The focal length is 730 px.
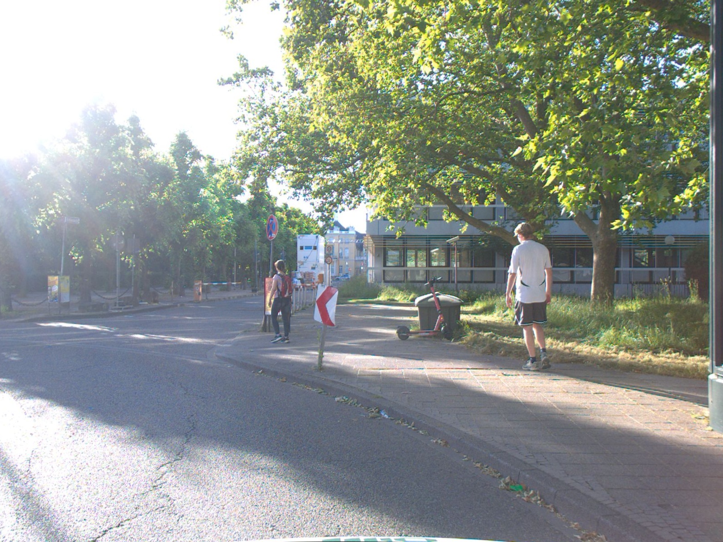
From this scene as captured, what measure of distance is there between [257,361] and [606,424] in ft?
19.6

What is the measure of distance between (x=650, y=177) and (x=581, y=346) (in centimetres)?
573

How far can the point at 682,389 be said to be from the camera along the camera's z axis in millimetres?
8650

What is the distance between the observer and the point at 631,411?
7.24m

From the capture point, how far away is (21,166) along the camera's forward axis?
2386 cm

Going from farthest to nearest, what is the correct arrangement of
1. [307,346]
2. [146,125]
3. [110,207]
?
[146,125]
[110,207]
[307,346]

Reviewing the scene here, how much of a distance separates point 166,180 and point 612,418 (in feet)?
116

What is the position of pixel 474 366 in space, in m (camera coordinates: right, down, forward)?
(1.57, 1.28, 10.21)

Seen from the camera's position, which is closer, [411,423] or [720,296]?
[720,296]

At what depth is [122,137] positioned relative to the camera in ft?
110

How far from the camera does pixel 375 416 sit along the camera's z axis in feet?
24.4

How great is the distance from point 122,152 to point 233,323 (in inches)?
591

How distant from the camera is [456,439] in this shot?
250 inches

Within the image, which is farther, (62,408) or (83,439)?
(62,408)

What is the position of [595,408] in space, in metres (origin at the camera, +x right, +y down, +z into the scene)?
(2.34, 1.31, 7.38)

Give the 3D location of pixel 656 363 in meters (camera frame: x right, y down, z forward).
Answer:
(4.09, 1.23, 10.26)

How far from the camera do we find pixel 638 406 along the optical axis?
7559 millimetres

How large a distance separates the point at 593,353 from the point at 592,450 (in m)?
6.17

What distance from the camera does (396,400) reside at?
786 centimetres

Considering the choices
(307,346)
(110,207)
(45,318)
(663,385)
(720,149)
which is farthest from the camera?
(110,207)

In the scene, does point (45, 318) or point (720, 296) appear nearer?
point (720, 296)

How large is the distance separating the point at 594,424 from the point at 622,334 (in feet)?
23.2

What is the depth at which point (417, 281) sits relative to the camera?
150 feet
